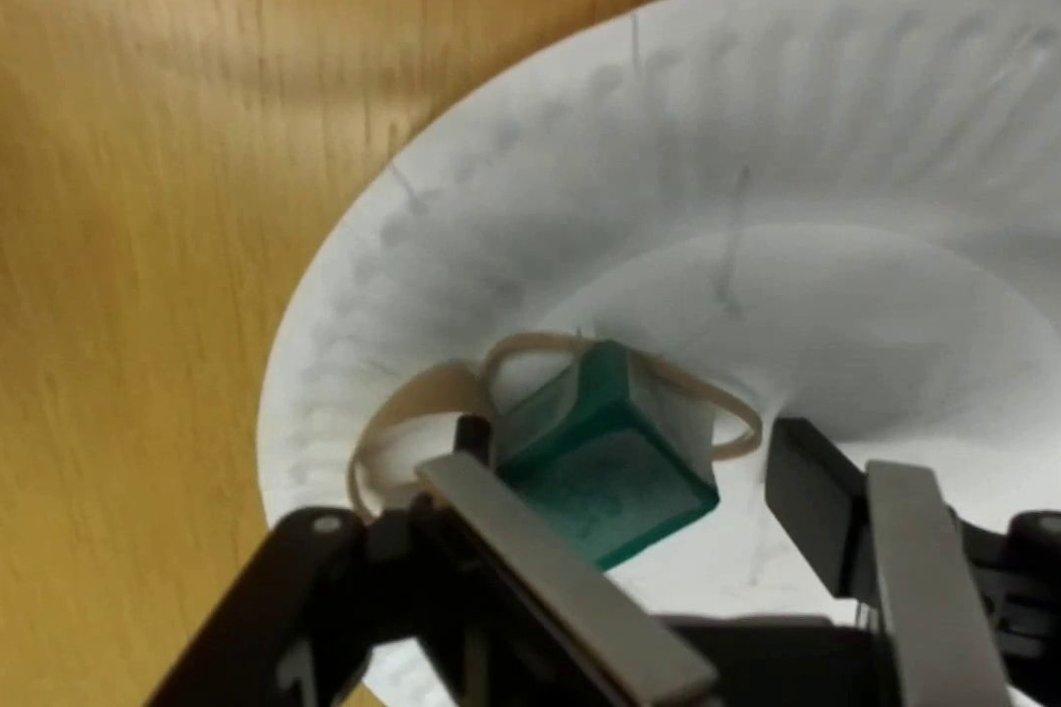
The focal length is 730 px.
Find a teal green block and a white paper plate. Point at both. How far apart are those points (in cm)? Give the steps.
Teal green block: at (595, 467), depth: about 13.4 cm
White paper plate: at (785, 183), depth: about 13.6 cm
Gap in the image plane: about 6.4 cm
Depth gap = 13.6 - 13.4 = 0.2 cm
Straight-line distance = sqrt(gap in the image plane^2 + depth gap^2) = sqrt(6.4^2 + 0.2^2) = 6.4 cm
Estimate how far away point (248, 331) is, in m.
0.168
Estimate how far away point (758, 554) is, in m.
0.184
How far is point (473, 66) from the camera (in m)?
0.133
